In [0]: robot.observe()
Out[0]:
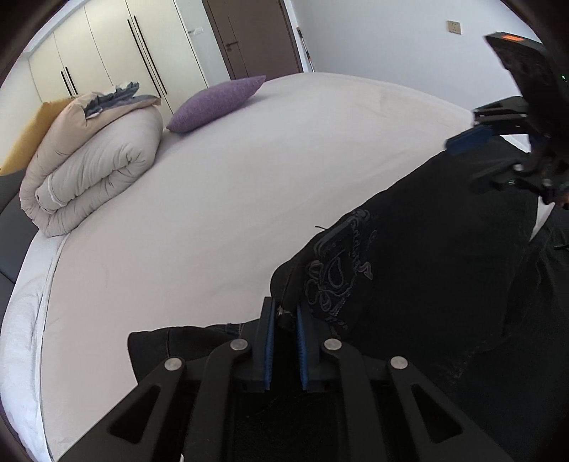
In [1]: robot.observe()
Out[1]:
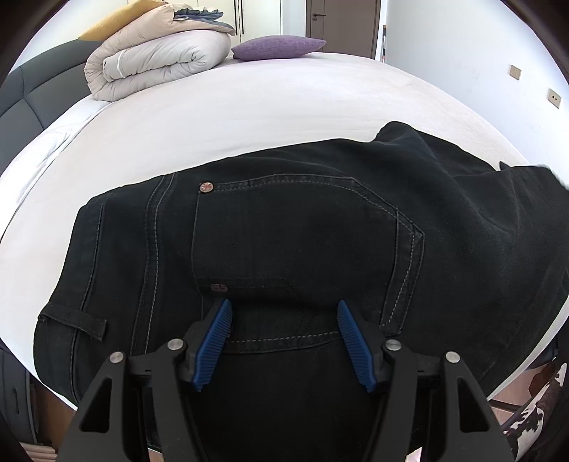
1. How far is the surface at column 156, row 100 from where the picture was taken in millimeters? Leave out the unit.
453
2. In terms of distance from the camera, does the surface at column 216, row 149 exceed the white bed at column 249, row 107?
No.
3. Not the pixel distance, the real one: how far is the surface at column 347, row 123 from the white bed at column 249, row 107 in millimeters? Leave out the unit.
174
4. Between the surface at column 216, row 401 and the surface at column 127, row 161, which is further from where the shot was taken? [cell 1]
surface at column 127, row 161
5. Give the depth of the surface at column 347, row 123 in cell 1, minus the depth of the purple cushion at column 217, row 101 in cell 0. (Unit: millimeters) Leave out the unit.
-413
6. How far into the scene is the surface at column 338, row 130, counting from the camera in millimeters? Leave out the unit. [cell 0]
439
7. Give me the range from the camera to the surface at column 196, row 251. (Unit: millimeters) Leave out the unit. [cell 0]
319
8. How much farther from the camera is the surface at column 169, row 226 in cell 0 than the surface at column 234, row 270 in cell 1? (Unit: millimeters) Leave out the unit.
259
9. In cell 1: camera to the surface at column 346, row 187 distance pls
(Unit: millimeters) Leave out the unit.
141
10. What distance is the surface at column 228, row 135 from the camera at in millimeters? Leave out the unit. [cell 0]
576
